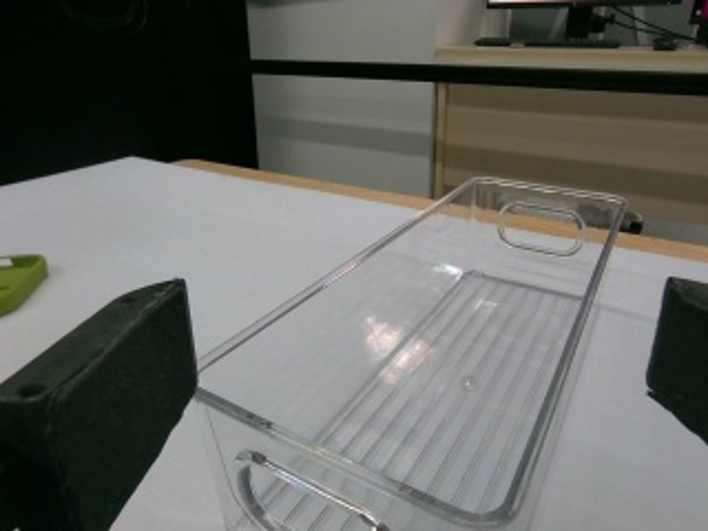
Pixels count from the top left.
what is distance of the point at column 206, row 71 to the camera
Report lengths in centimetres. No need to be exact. 154
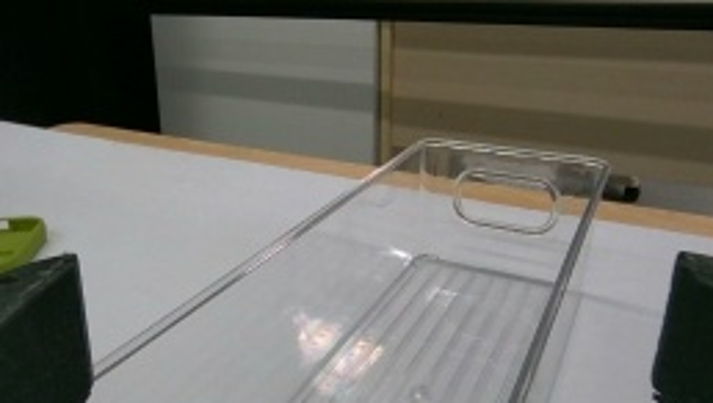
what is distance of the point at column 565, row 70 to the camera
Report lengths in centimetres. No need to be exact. 139
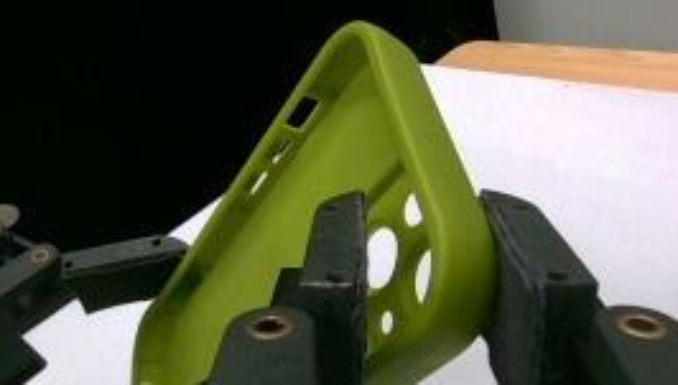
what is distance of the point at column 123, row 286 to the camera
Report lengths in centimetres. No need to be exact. 19
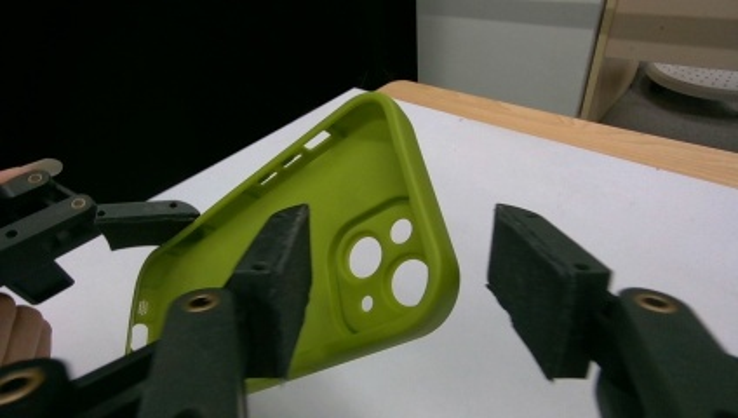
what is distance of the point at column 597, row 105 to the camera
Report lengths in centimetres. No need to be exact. 145
